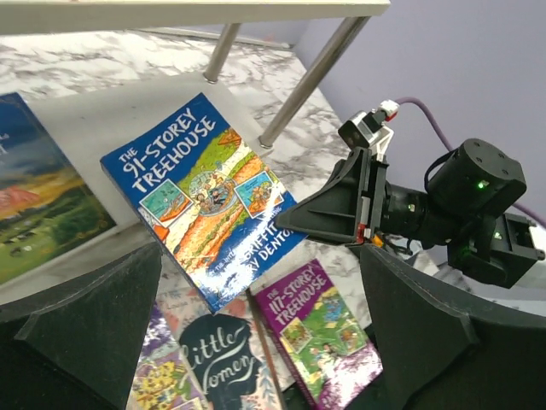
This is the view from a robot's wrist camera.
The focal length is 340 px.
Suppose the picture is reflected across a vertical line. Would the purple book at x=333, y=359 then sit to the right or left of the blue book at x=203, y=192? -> Left
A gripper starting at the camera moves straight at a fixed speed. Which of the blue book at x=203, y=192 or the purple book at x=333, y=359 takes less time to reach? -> The blue book
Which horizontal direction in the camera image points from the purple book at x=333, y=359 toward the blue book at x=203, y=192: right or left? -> Left
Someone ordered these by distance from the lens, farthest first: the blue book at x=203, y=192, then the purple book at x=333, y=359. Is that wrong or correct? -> Wrong
